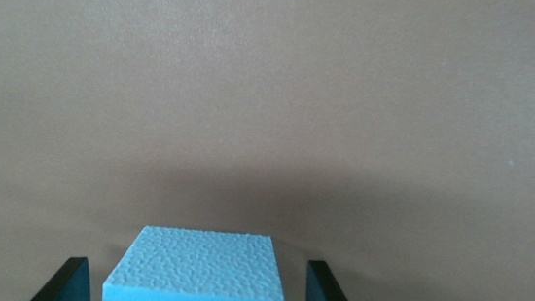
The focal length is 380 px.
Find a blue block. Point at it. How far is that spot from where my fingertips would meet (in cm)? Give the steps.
Where the fingertips would meet: pixel (201, 268), depth ≈ 16.4 cm
Blue block: pixel (192, 295), depth ≈ 12.2 cm
Forward = object depth - fingertip depth = 12.2 - 16.4 = -4.2 cm
Right of the fingertips ≈ 0.0 cm
Down from the fingertips ≈ -0.6 cm
Total distance = √(forward² + right² + down²) = √((-4.2)² + 0.0² + (-0.6)²) = 4.2 cm
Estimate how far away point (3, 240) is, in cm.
18.4
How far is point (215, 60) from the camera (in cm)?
17.4
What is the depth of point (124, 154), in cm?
17.9
